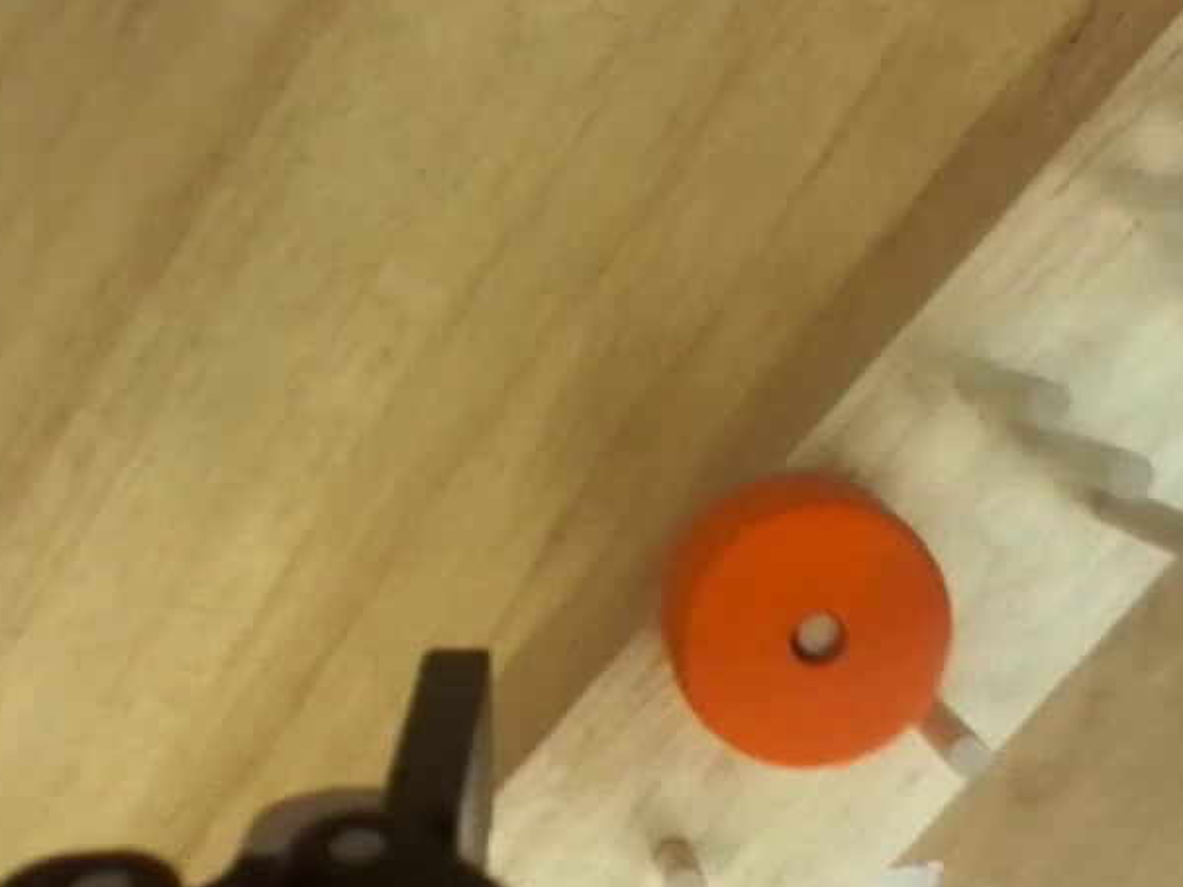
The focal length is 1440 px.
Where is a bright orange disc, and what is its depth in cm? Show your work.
Location: (803, 601)
Edge pixels: (678, 684), (931, 557)
Size in the image = sqrt((931 - 678)^2 + (684 - 557)^2) = 283 px
Real size: about 3.7 cm
Distance from the camera = focal length * real size / size in the image = 1440 * 3.7 / 283 = 18.8 cm
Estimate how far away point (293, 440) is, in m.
0.205
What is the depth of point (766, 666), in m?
0.191
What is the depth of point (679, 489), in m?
0.212
